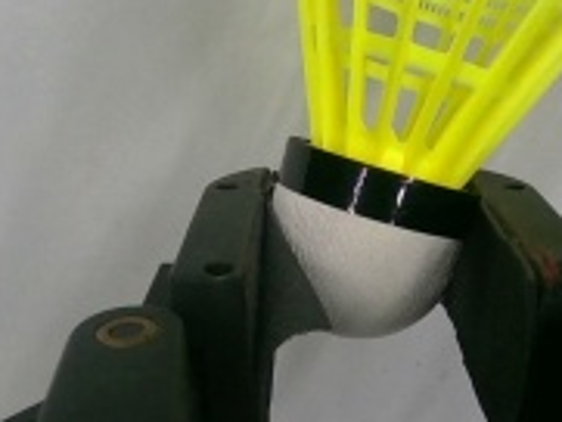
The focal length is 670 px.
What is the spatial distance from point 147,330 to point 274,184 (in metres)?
0.04

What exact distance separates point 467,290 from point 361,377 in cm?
5.1

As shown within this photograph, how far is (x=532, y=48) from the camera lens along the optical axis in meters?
0.09

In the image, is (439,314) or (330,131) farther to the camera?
(439,314)

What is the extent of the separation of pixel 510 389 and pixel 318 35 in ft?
0.17

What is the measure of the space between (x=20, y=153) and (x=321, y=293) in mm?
73

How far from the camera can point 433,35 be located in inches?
3.57

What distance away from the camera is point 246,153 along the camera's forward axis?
13.9 centimetres

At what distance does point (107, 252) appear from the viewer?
140 millimetres

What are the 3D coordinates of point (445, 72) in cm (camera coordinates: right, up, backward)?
(2.1, 1.8, -8.8)

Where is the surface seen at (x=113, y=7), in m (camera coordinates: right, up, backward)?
(-0.032, 0.039, -0.136)

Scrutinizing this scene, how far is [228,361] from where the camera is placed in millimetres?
78

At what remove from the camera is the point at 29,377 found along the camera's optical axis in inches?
5.55

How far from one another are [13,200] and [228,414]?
0.263 ft

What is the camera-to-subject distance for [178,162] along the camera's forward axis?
139 mm

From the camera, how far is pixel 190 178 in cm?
13.9

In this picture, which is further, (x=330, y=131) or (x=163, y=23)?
(x=163, y=23)

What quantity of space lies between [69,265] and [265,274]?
5.9 cm

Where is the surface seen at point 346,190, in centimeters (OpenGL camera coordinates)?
(0.9, 0.3, -9.2)

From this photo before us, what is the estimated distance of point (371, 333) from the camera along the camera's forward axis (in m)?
0.10

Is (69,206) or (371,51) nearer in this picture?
(371,51)
